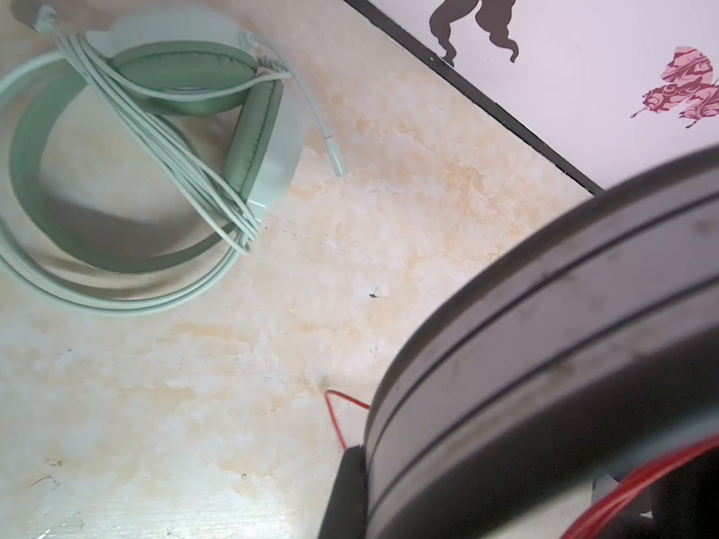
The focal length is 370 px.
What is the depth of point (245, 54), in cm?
26.3
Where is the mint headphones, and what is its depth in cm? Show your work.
Location: (176, 60)
Edge pixels: (96, 312), (207, 8)
Apparent size = √((207 - 96)² + (312 - 8)²) = 324 px
True size ≈ 21.9 cm
Distance from the camera = focal length · true size / apparent size = 370 · 21.9 / 324 = 25.0 cm
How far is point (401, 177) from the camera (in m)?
0.457
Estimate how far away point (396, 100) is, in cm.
45.6
